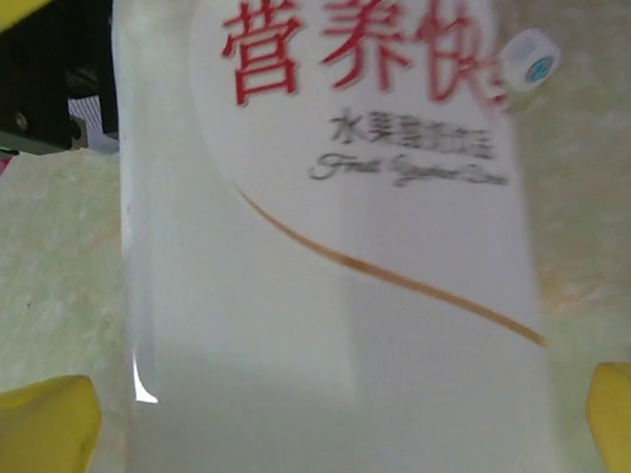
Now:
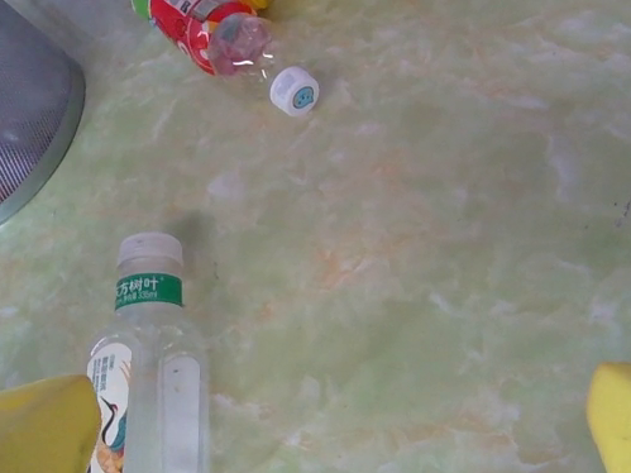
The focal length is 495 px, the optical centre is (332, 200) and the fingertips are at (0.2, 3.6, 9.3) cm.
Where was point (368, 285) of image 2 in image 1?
[604, 320]
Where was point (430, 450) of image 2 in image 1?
out of view
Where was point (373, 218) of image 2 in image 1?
[617, 237]
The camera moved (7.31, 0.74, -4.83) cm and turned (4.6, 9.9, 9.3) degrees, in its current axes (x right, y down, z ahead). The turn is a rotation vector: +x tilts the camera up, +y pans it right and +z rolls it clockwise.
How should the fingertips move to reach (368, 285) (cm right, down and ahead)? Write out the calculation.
Same point in image 1: (604, 320)
Lens distortion: small
Without the rotation = (604, 320) rotated by (-4.6, -9.9, -9.3) degrees = (523, 315)
Shift in x = 523 − 368 = 155 px
Pixels from centre = 523 − 332 = 191 px
Depth = (focal length × move right − pixels from centre × move ahead) / shift = (495 × 7.31 − 191 × (-4.83)) / 155 = (3618.45 − (-922.53)) / 155 = 4540.98 / 155 = 29.3 cm
Right of the camera = (x − centre x) × depth / focal length = (368 − 332) × 29.3 / 495 = 2.1 cm
Down from the camera = (y − centre y) × depth / focal length = (285 − 200) × 29.3 / 495 = 5.0 cm
From the fingertips = (right, down, depth) − fingertips = (2.1, 5.0, 29.3) − (0.2, 3.6, 9.3) = (1.9, 1.4, 20.0) cm
Is that point where the fingertips would close? no
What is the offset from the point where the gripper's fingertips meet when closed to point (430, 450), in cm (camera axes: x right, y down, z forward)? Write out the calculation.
Same point in image 1: out of view, so can't triangulate
Estimated depth ≈ 24.3 cm
Right of the camera ≈ 4.9 cm
Down from the camera ≈ 12.4 cm
From the fingertips = (right, down, depth) − fingertips = (4.9, 12.4, 24.3) − (0.2, 3.6, 9.3) = (4.7, 8.8, 15.0) cm
Is that point where the fingertips would close? no
